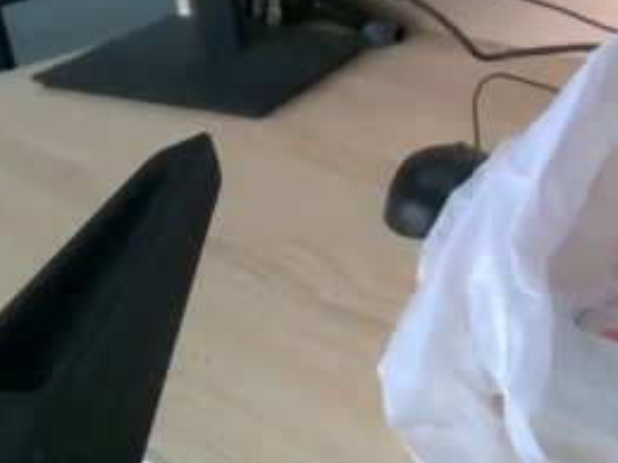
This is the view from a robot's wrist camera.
Query: How far into the scene is the bag at [497, 354], counting from the camera? No need to be exact. Tell me briefly.
Result: Estimated at 292 mm.
Query: Depth of the point at [120, 342] from the viewer? No need to be exact. Tell me briefly.
Result: About 94 mm from the camera.
Query: Camera distance of the point at [189, 15]? No need to be exact. Tell me briefly.
Result: About 820 mm from the camera.
